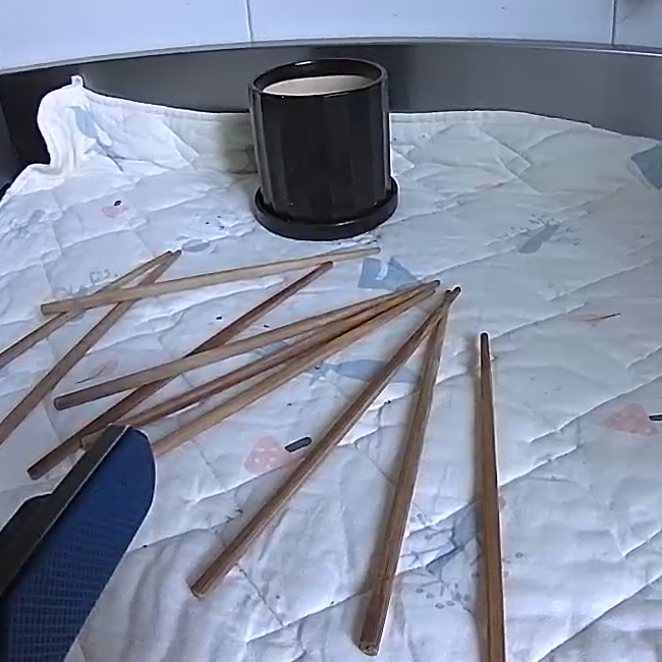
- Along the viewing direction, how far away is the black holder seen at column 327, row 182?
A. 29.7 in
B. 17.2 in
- B
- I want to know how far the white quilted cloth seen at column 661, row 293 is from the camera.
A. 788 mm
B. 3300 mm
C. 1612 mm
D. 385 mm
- D
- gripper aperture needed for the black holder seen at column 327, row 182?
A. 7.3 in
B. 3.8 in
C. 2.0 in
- B
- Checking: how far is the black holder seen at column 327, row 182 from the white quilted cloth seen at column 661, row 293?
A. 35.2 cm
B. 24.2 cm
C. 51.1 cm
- B
